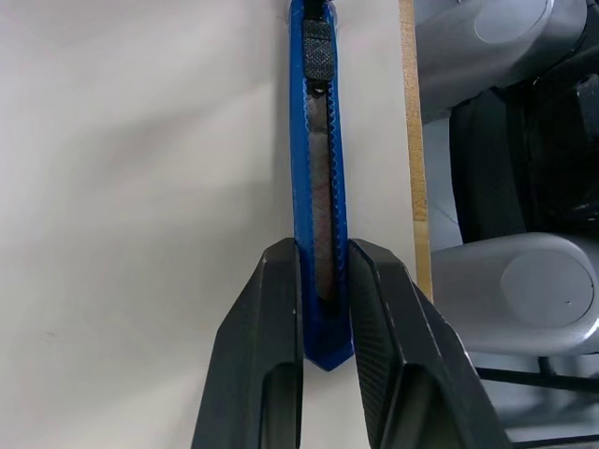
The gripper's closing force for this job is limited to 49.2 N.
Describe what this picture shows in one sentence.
A dark two-fingered gripper is positioned around the end of a blue cutter on a white tabletop, with grey and black equipment beyond the table's edge.
Tell me how far into the scene the blue cutter at pixel column 317, row 178 sits, measured from the camera. Answer in cm. A rough figure will do. Answer in JSON.
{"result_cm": 10}
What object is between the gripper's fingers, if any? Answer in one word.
Cutter
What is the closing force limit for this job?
49.2 N
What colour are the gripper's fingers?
Black or dark grey
Depth of point column 266, row 52 from the viewer? Answer in cm. A rough figure will do. Answer in JSON.
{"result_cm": 13}
